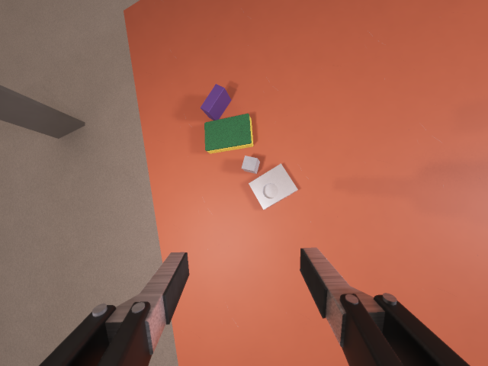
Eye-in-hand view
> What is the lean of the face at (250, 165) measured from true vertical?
about 88°
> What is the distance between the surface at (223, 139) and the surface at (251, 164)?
about 90 mm
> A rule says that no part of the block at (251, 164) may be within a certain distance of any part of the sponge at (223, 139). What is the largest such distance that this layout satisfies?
about 27 mm
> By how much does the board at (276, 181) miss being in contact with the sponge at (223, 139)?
about 71 mm
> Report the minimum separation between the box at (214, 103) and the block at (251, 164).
about 128 mm
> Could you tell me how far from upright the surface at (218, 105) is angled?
about 1°
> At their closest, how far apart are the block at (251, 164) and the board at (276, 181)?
about 12 mm
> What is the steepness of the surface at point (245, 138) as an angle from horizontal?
about 1°
